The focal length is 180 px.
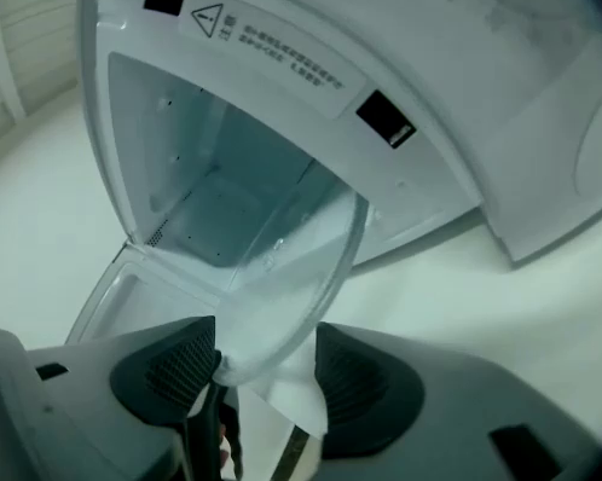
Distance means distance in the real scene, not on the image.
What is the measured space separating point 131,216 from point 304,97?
23.6 centimetres

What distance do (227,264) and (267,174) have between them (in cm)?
21.1

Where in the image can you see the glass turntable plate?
(282,276)

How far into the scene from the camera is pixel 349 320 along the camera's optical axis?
0.510 feet

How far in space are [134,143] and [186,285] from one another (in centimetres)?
23.4

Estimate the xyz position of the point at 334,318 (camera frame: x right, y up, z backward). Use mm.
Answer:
(34, -75, -173)

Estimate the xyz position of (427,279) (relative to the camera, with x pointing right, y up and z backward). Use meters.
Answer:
(0.090, -0.028, -0.120)

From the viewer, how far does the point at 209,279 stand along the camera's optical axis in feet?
0.95

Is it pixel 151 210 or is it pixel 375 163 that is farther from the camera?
pixel 151 210

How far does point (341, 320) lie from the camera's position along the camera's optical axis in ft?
0.54

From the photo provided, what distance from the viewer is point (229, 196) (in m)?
0.39

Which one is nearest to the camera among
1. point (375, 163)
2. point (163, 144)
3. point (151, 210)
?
point (375, 163)

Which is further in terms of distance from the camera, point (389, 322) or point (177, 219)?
point (177, 219)

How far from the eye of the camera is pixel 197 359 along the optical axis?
70mm

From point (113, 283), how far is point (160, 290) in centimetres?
7.9

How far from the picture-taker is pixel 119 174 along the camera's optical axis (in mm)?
107

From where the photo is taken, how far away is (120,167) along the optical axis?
10.0 centimetres

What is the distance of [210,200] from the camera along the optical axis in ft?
1.15
